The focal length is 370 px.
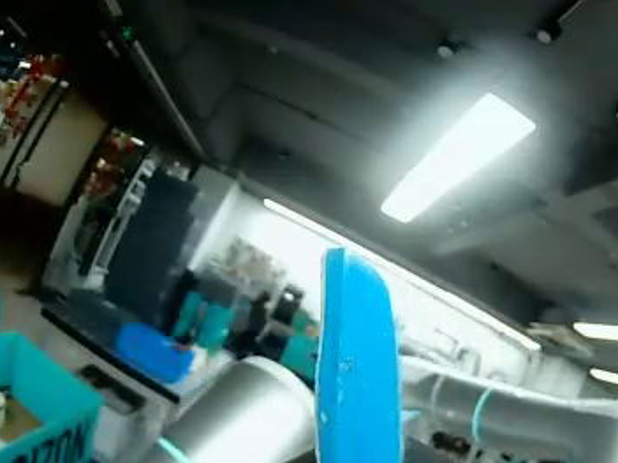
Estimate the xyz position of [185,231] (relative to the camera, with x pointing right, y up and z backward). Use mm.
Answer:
(-679, 20, -1980)

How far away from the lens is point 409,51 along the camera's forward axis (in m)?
2.34

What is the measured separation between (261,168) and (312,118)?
3.768 ft

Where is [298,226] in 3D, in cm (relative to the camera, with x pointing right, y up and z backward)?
(-12.7, 6.5, -447.0)

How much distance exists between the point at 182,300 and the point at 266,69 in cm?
231.1

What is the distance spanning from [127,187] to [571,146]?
4.12 m

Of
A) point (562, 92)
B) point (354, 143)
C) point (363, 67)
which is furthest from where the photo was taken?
point (354, 143)

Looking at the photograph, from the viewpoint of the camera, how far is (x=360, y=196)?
14.637 feet

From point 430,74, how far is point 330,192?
2253 mm

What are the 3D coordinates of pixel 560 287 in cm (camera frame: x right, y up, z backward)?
(283.3, -54.0, -349.3)

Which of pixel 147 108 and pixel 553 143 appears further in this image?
pixel 147 108

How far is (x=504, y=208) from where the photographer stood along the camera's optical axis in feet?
9.63

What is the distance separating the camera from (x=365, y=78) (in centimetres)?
274.0

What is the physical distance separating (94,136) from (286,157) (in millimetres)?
2391

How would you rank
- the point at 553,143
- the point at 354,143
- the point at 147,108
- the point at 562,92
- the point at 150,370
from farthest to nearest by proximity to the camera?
the point at 147,108
the point at 354,143
the point at 553,143
the point at 562,92
the point at 150,370

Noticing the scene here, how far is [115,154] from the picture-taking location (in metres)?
3.86

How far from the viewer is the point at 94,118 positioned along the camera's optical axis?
141.01 inches

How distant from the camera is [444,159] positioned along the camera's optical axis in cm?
216.2

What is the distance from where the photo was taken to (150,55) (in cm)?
317.9

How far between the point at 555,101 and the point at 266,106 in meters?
2.84

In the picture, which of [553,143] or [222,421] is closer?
[222,421]

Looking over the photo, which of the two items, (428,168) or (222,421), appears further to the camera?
(428,168)

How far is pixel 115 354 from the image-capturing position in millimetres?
1370
